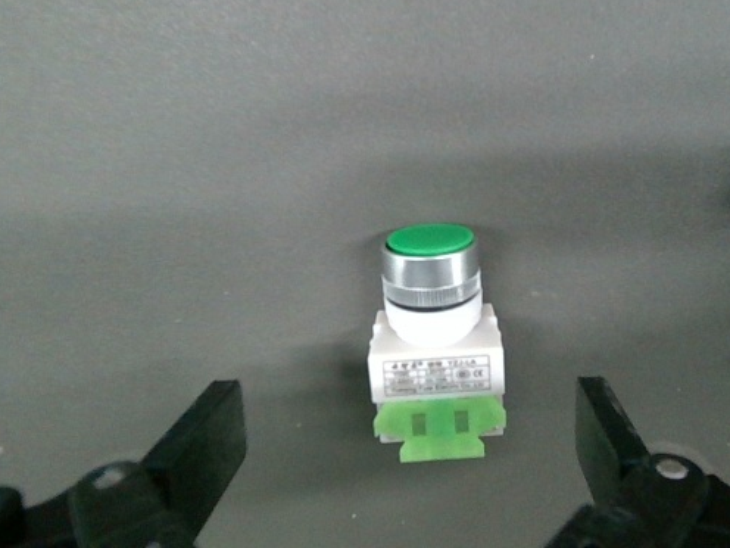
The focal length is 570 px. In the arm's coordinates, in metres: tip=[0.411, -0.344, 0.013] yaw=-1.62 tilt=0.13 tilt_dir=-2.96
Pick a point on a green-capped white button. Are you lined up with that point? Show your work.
Green-capped white button: pixel (431, 343)
Going straight down, the gripper lands at: (411, 416)
Offset right in the picture ≈ 0.007 m
Offset up in the picture ≈ 0.025 m
Picture right, in the arm's axes = (cos(yaw), sin(yaw)) = (cos(-1.62), sin(-1.62)) = (-0.049, -0.999)
Picture up, in the arm's axes = (-sin(yaw), cos(yaw)) = (0.999, -0.049)
Move = offset right · picture right + offset up · picture up = 0.007 · (-0.049, -0.999) + 0.025 · (0.999, -0.049) = (0.025, -0.008) m
New position = tip + move = (0.411, -0.344) + (0.025, -0.008) = (0.436, -0.352) m
Length of the move = √(0.025² + (-0.008)²) = 0.026 m
Lined up (within 0.02 m)? 0.026 ≥ 0.02, so no
